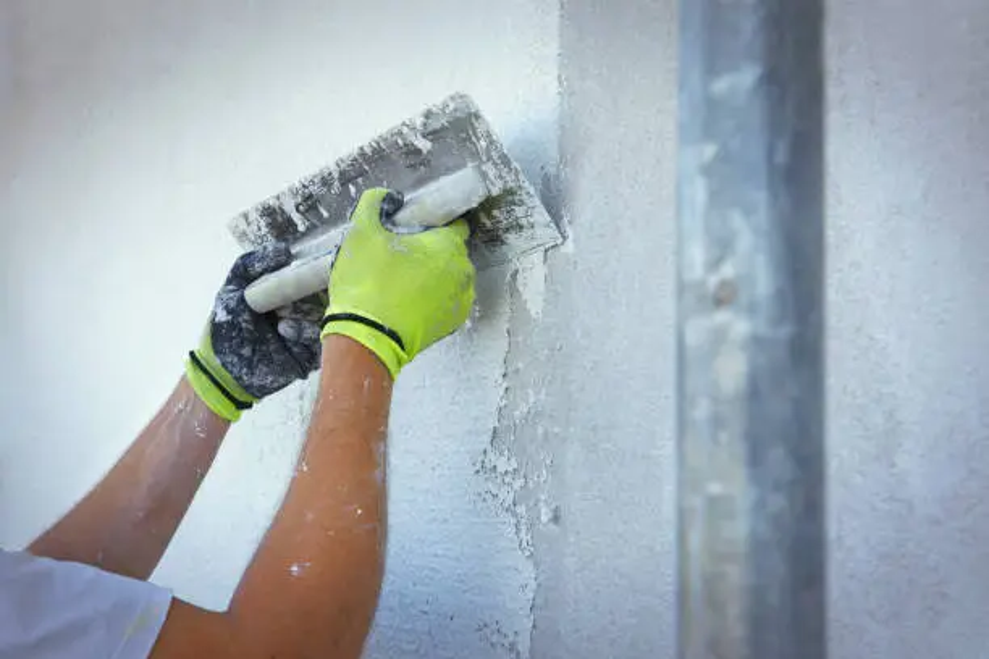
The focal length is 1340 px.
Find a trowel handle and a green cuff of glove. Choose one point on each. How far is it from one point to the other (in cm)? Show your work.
Trowel handle: pixel (406, 220), depth: about 113.3 cm
Green cuff of glove: pixel (369, 338), depth: about 108.0 cm
Gap in the image plane: about 10.3 cm
Depth gap = 113.3 - 108.0 = 5.3 cm
Total distance = sqrt(gap in the image plane^2 + depth gap^2) = sqrt(10.3^2 + 5.3^2) = 11.6 cm
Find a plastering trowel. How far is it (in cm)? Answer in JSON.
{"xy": [430, 188], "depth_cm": 114.5}
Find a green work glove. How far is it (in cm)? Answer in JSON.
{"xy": [398, 283], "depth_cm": 109.3}
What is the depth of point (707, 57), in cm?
73.1
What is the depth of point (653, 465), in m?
1.067
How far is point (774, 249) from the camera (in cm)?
71.9
